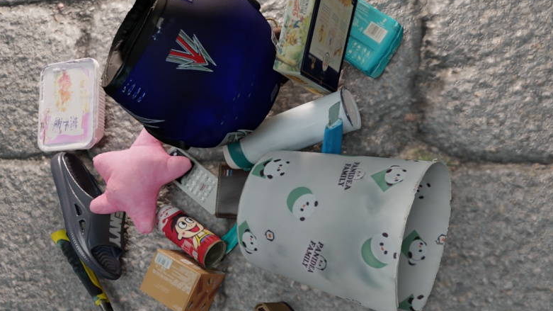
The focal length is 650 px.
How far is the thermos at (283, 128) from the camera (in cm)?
102.9
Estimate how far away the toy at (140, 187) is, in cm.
114.5
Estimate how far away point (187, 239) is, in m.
1.10
